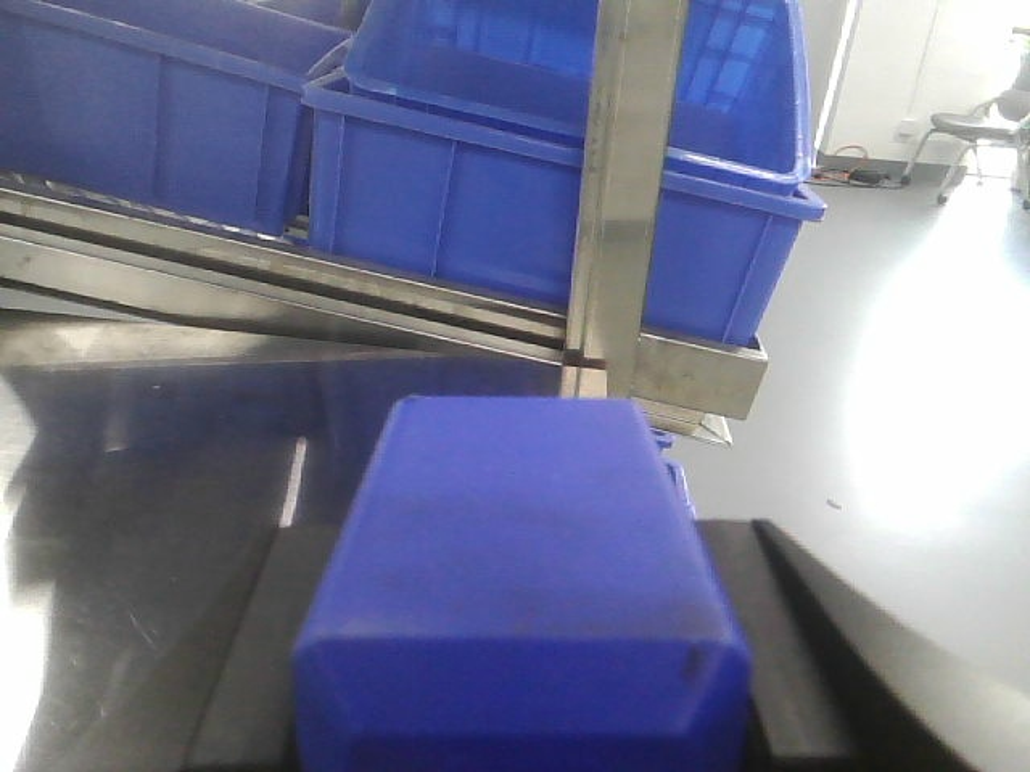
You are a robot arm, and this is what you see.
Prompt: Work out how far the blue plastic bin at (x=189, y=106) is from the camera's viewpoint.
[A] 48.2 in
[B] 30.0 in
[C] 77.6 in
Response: B

